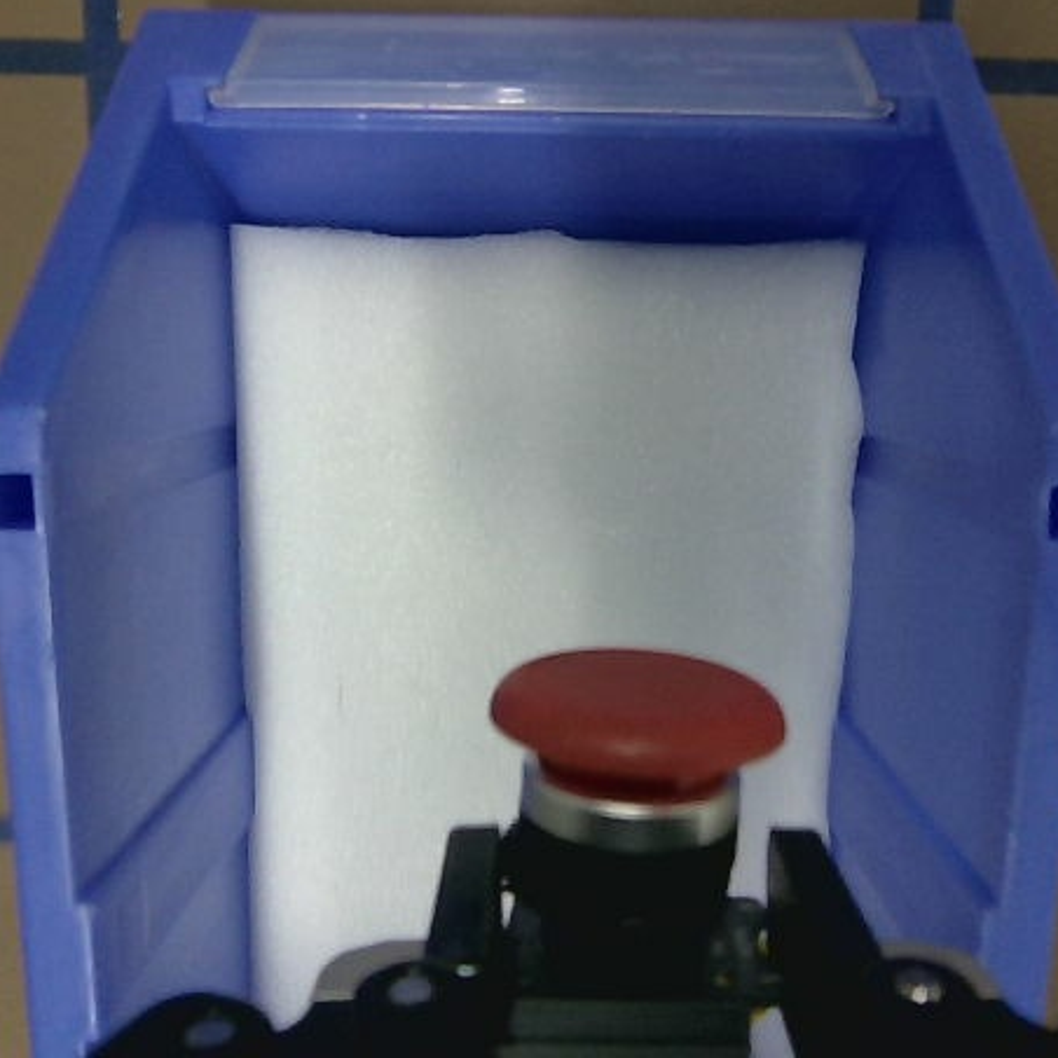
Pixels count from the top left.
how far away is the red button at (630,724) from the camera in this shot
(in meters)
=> 0.145
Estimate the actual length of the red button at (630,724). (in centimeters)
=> 4.0
